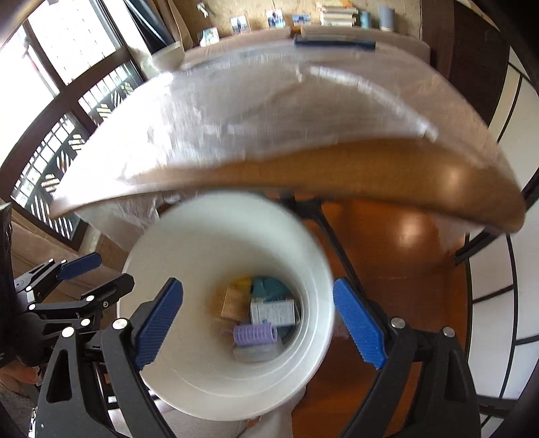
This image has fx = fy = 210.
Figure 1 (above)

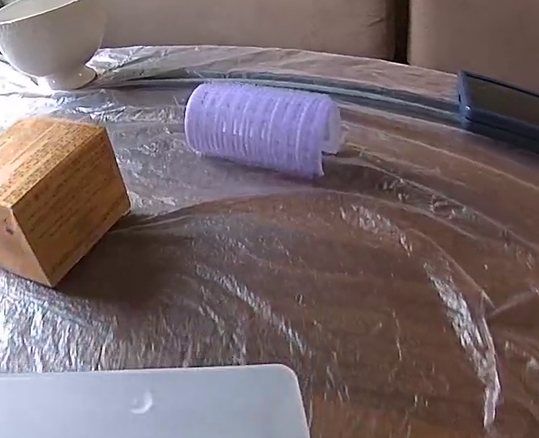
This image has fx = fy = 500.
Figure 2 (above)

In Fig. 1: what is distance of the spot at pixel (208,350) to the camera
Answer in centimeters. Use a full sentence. Looking through the camera, the spot at pixel (208,350) is about 31.2 centimetres away.
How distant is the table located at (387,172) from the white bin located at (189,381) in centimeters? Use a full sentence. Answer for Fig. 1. Taking depth into account, the white bin located at (189,381) and the table located at (387,172) are 30.9 centimetres apart.
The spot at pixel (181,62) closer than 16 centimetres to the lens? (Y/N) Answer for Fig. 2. N
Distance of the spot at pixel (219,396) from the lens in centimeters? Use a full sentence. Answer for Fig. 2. The z-distance from the camera to the spot at pixel (219,396) is 10.7 centimetres.
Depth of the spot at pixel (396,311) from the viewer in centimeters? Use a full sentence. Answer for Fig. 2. The spot at pixel (396,311) sits 17.7 centimetres from the camera.
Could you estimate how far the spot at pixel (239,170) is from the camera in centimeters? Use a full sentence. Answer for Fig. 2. The distance between the lens and the spot at pixel (239,170) is 24.4 centimetres.
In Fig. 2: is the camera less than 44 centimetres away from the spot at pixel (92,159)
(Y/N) Y
